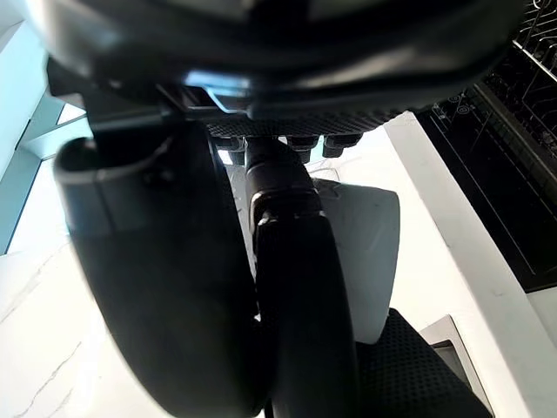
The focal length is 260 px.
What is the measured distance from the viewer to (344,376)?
0.062 meters

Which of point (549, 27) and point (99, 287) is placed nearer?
point (99, 287)

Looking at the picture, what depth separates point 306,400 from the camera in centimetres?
6.1

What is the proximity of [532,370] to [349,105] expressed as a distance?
0.875ft

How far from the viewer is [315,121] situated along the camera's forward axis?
7.7 cm

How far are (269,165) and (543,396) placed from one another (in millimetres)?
270

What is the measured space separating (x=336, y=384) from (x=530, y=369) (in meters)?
0.239

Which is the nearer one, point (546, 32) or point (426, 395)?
point (426, 395)

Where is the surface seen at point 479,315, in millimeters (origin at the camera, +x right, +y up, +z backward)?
(174, -91, -230)

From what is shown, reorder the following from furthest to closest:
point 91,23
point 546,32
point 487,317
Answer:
1. point 546,32
2. point 487,317
3. point 91,23

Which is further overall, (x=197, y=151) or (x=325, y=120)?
(x=325, y=120)

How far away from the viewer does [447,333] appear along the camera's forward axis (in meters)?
0.308

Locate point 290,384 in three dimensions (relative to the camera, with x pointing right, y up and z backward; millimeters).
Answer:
(2, -40, -62)

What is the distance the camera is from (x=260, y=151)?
0.092 m

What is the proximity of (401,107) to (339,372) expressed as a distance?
0.065m

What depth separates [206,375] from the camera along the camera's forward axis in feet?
0.193

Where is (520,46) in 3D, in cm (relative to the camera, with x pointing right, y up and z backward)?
(38.4, 26.5, -41.0)

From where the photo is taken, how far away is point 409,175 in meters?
0.308

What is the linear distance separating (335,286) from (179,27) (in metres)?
0.060

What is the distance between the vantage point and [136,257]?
1.95 inches

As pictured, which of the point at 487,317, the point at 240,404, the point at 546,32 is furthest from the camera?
the point at 546,32

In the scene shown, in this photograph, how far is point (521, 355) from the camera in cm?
20.2

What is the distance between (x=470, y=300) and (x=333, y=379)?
243mm
